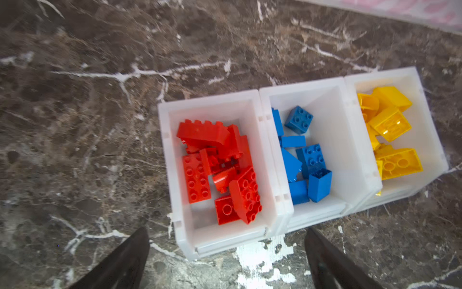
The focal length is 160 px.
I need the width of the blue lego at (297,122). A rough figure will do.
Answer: Around 4 cm
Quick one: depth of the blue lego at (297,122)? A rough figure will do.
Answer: Around 26 cm
